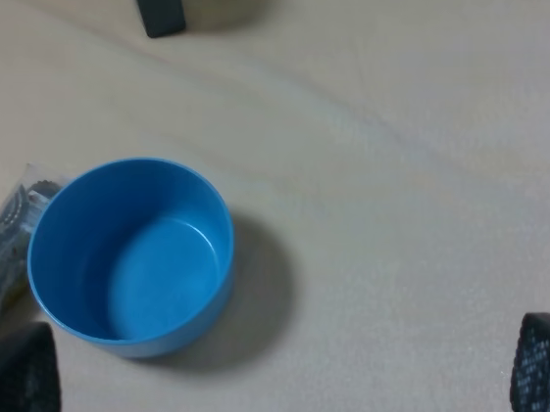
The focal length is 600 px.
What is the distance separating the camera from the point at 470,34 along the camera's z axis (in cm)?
47.9

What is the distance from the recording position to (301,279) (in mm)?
382

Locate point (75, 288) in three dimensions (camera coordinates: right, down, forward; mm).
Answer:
(-122, 51, 367)

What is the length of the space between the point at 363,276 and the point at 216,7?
261 millimetres

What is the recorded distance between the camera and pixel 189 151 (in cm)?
43.0

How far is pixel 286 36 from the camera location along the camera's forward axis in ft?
1.58

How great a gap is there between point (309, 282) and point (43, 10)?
0.32m

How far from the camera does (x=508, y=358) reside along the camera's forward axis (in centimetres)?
35.8

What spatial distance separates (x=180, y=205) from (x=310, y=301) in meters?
0.10

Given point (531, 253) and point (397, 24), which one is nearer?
point (531, 253)

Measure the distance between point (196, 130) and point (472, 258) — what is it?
8.31 inches

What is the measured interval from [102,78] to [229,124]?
0.359 feet

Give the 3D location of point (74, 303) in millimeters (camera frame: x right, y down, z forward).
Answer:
(-120, 59, 357)

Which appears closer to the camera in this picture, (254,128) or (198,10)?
(254,128)

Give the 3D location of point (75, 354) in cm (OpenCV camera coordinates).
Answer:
(-12.1, 9.0, 36.1)

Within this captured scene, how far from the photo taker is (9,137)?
1.434 feet

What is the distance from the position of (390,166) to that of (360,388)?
155 mm

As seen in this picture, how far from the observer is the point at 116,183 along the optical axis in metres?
0.37

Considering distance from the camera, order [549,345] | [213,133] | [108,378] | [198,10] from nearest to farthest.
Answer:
[549,345] < [108,378] < [213,133] < [198,10]

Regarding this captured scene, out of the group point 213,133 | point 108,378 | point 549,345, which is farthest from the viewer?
point 213,133

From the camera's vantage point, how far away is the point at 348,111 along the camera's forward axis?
44.5 cm

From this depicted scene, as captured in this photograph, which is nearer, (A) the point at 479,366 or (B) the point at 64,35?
(A) the point at 479,366

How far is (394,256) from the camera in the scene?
15.31 inches
